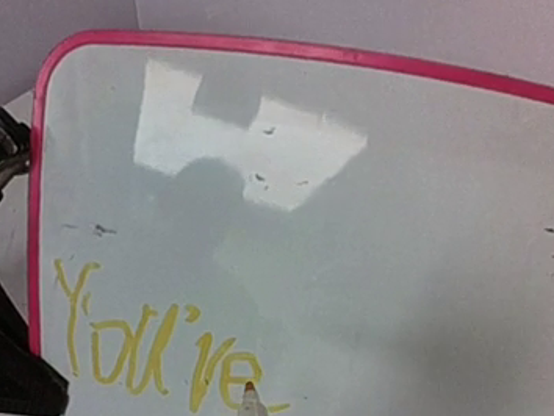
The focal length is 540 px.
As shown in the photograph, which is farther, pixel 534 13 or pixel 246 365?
pixel 534 13

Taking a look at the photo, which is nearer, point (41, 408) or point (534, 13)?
point (41, 408)

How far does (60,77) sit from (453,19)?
1.375 ft

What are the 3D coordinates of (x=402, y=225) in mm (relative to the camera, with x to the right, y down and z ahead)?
(45, 6, 187)

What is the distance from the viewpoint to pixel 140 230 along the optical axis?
0.208 metres

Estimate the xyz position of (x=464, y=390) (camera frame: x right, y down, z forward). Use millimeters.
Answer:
(72, 68, 190)

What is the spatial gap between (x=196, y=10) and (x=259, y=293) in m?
0.619

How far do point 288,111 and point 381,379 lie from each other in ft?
0.346

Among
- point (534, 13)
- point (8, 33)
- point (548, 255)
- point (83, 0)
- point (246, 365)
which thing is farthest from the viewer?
point (83, 0)

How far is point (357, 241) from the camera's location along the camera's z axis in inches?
7.54

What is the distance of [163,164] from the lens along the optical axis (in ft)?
0.663

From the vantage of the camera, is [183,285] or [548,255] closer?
[548,255]

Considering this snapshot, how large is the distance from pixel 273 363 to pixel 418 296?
0.205 feet

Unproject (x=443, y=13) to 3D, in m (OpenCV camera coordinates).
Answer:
(0.166, -0.198, 0.503)

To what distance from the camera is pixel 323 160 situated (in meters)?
0.190

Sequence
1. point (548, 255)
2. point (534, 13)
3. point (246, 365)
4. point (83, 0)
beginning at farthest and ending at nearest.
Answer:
point (83, 0) → point (534, 13) → point (246, 365) → point (548, 255)

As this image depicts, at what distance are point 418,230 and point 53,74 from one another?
0.156m

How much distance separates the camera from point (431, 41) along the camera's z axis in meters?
0.532

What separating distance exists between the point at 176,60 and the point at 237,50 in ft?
0.078

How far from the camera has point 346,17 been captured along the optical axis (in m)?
0.583

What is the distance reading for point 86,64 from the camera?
202mm

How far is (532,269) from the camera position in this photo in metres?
0.179

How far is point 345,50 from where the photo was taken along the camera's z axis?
18.3cm
